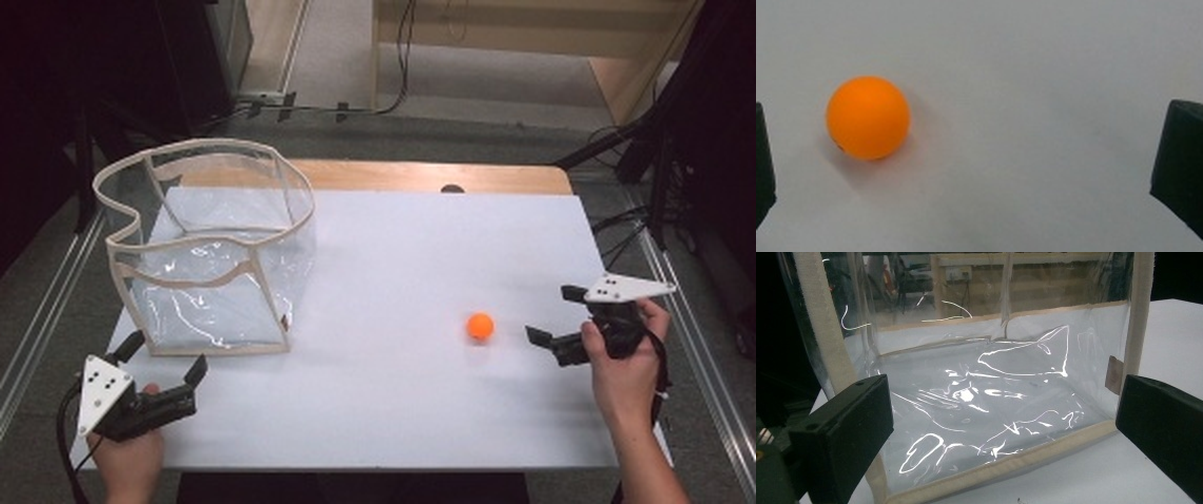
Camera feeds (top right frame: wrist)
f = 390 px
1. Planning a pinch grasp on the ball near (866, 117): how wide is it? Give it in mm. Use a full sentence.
The breadth of the ball near (866, 117) is about 38 mm.
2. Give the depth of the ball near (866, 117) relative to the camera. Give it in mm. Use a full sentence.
The range from the camera to the ball near (866, 117) is 172 mm.
